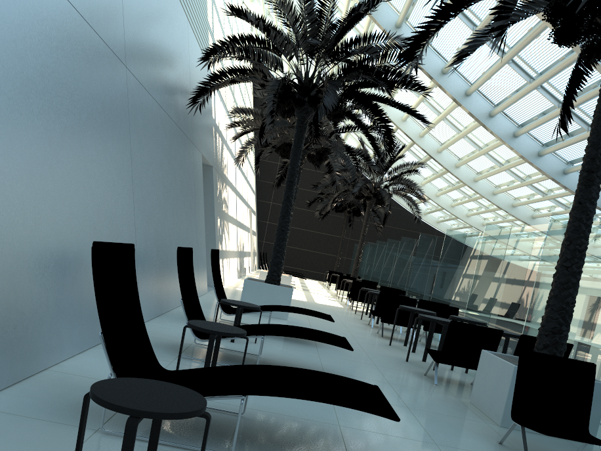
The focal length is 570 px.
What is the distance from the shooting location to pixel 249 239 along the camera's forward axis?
2919 cm

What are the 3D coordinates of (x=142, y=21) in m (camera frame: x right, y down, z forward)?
(-2.25, -2.86, 8.70)

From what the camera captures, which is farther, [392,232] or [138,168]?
[392,232]

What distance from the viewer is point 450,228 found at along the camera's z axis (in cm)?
3619

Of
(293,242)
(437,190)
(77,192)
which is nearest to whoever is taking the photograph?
(77,192)

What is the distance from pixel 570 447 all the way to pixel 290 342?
424 centimetres

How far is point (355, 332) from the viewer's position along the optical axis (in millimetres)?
11532

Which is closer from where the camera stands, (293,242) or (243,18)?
(243,18)

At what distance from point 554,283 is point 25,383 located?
5312 millimetres

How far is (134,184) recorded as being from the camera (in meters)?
7.66

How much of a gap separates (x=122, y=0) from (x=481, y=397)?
6495 mm

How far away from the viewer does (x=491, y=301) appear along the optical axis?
447 inches

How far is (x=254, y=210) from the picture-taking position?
3466 cm

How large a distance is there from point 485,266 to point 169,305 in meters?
6.19

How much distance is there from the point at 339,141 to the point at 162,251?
8470 millimetres

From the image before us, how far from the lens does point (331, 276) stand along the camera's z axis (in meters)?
27.5

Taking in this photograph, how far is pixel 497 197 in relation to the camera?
79.2 ft

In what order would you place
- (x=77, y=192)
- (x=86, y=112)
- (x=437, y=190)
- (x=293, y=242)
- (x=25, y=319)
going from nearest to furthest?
(x=25, y=319)
(x=77, y=192)
(x=86, y=112)
(x=437, y=190)
(x=293, y=242)

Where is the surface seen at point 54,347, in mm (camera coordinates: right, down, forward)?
(-2078, 1018, 4690)

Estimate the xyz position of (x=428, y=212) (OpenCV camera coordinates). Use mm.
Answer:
(7687, -735, 35225)

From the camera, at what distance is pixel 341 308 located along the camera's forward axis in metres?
17.1

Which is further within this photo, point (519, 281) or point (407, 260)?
point (407, 260)

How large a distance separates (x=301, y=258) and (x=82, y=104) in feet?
101
